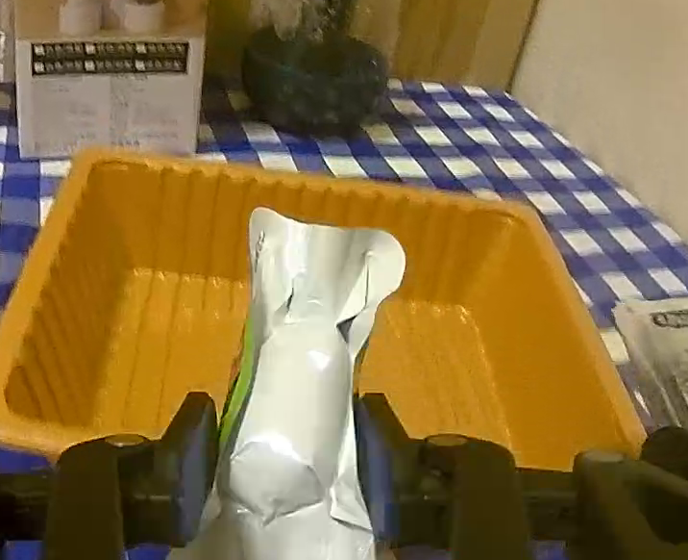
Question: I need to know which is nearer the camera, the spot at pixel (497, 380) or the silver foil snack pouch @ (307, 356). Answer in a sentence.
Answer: Looking at the spot at pixel (497, 380) and the silver foil snack pouch @ (307, 356), what sits nearer the lens is the silver foil snack pouch @ (307, 356).

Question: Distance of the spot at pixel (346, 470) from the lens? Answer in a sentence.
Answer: The spot at pixel (346, 470) appears at a camera distance of 5.5 inches.

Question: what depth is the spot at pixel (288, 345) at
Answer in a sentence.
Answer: The camera sees the spot at pixel (288, 345) at a depth of 6.1 inches.

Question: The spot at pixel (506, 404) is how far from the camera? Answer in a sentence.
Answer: The spot at pixel (506, 404) lies at roughly 15.1 inches from the camera.

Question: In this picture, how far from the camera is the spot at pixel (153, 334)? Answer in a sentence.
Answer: The camera sees the spot at pixel (153, 334) at a depth of 14.6 inches.

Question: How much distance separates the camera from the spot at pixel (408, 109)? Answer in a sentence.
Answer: Measured from the camera, the spot at pixel (408, 109) is 26.9 inches away.

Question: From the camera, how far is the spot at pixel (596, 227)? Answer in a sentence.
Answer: The image puts the spot at pixel (596, 227) at a depth of 22.7 inches.

